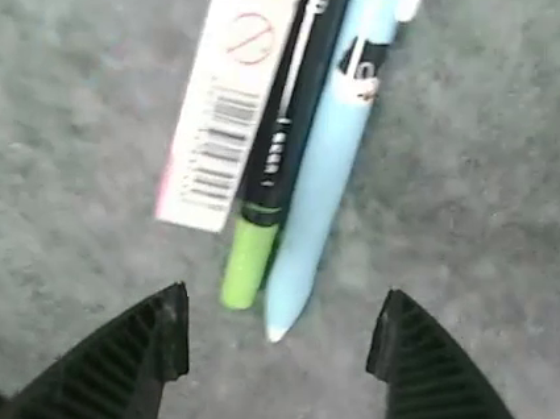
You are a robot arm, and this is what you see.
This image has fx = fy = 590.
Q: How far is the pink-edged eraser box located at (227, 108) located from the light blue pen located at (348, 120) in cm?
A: 2.7
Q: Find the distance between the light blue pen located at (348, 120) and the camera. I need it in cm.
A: 12.9
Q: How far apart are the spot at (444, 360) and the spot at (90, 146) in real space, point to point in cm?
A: 9.2
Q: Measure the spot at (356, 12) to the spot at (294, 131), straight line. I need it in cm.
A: 2.7
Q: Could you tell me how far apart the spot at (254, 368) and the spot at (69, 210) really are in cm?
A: 6.9
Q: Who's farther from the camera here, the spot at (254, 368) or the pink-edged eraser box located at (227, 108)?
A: spot at (254, 368)
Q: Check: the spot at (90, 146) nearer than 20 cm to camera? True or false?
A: true
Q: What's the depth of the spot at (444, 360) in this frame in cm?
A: 10.6
